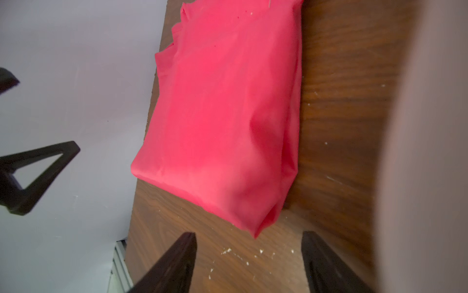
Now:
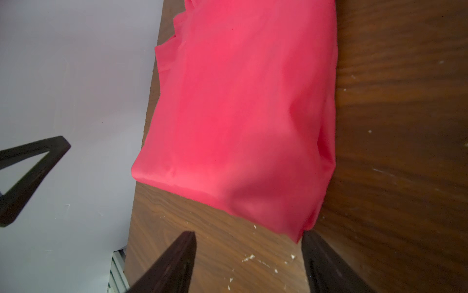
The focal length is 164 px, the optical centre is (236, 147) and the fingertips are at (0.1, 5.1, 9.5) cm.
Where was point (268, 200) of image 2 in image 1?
[231, 201]
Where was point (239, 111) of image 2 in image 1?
[214, 123]
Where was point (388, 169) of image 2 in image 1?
[338, 177]
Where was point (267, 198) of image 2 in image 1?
[230, 199]
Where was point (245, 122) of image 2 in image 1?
[217, 133]
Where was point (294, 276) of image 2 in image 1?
[261, 268]
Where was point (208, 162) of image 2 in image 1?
[189, 165]
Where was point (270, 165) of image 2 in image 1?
[233, 171]
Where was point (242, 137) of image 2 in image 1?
[214, 146]
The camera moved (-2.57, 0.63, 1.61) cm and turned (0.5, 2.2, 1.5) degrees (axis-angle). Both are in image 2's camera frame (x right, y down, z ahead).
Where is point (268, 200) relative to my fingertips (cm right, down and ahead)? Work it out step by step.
Same point in image 1: (231, 201)
Lens distortion: small
Without the rotation = (231, 201) rotated by (-0.5, -2.2, -1.5) degrees = (226, 203)
Shift in x = 226 - 268 = -42 px
Pixels from centre = 226 - 236 = -10 px
Depth = (focal length × move right - pixels from centre × move ahead) / shift = (164 × (-2.57) - (-10) × 1.61) / (-42) = (-421.48 - (-16.1)) / (-42) = -405.38 / (-42) = 9.7 cm
Right of the camera ≈ 1.8 cm
Down from the camera ≈ 2.9 cm
From the fingertips = (right, down, depth) - fingertips = (1.8, 2.9, 9.7) - (0.1, 5.1, 9.5) = (1.7, -2.2, 0.2) cm
Would closing now pinch that exact spot? no
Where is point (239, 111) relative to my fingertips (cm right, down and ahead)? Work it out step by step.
Same point in image 1: (214, 123)
Lens distortion: small
Without the rotation = (214, 123) rotated by (-0.5, -2.2, -1.5) degrees = (207, 125)
Shift in x = 207 - 239 = -32 px
Pixels from centre = 207 - 236 = -29 px
Depth = (focal length × move right - pixels from centre × move ahead) / shift = (164 × (-2.57) - (-29) × 1.61) / (-32) = (-421.48 - (-46.69)) / (-32) = -374.79 / (-32) = 11.7 cm
Right of the camera ≈ 0.2 cm
Down from the camera ≈ -2.3 cm
From the fingertips = (right, down, depth) - fingertips = (0.2, -2.3, 11.7) - (0.1, 5.1, 9.5) = (0.1, -7.4, 2.2) cm
Would closing now pinch that exact spot? no
